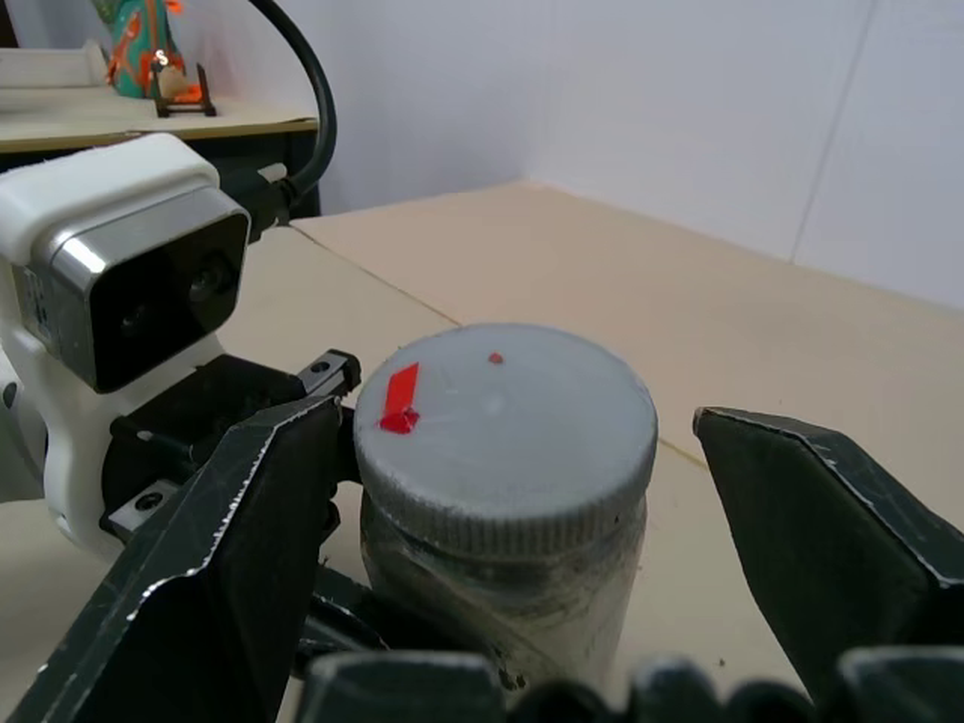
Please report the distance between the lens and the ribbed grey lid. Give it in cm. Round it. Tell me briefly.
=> Roughly 9 cm.
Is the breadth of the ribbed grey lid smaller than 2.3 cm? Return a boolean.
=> False
